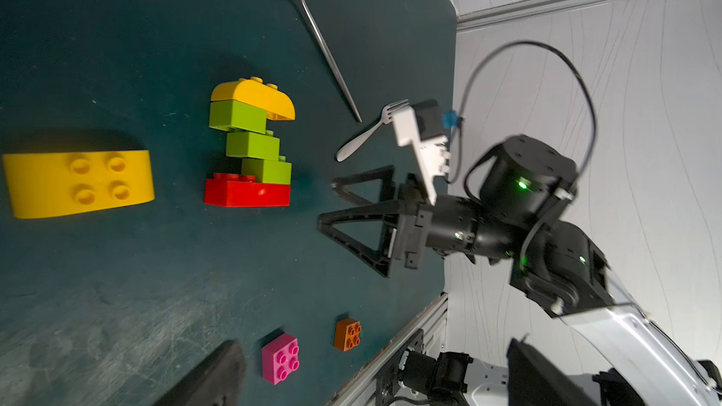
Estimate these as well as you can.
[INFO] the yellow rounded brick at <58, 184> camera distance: 0.156 m.
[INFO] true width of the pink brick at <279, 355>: 0.036 m.
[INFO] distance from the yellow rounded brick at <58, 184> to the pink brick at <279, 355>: 0.222 m.
